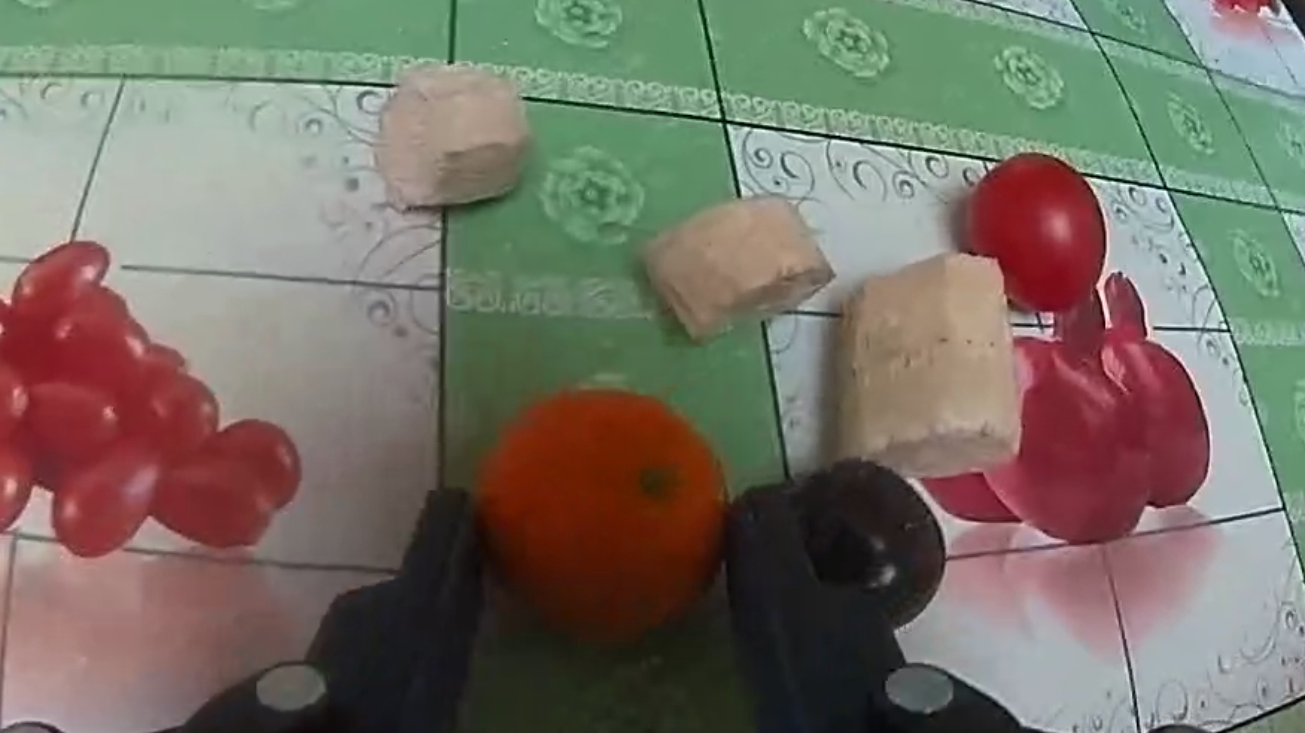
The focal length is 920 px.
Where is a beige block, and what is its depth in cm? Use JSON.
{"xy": [931, 383], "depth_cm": 13.5}
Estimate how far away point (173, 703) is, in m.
0.109
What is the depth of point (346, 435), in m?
0.137
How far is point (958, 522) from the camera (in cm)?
15.1
